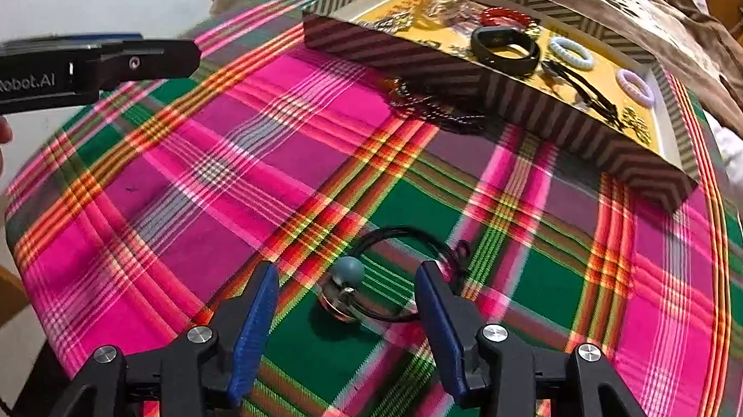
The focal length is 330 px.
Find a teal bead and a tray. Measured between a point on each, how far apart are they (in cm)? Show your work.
Teal bead: pixel (347, 271), depth ≈ 12.8 cm
Tray: pixel (591, 139), depth ≈ 16.5 cm
Offset in the image plane ≈ 16.6 cm
Depth offset = 16.5 − 12.8 = 3.7 cm
Distance = √(offset in the image plane² + depth offset²) = √(16.6² + 3.7²) = 17.0 cm
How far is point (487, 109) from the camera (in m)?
0.204
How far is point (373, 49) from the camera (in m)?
0.223
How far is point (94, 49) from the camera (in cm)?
7.6
